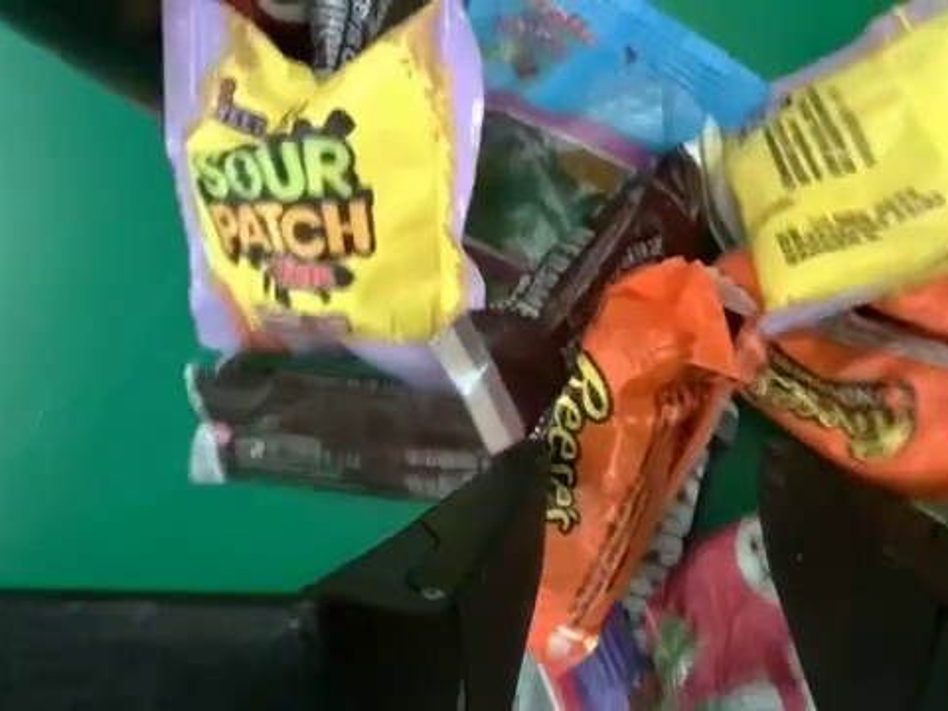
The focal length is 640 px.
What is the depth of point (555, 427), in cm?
11.0
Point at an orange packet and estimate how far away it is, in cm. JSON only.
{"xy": [627, 431], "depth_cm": 10.5}
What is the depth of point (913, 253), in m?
0.097
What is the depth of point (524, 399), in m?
0.121
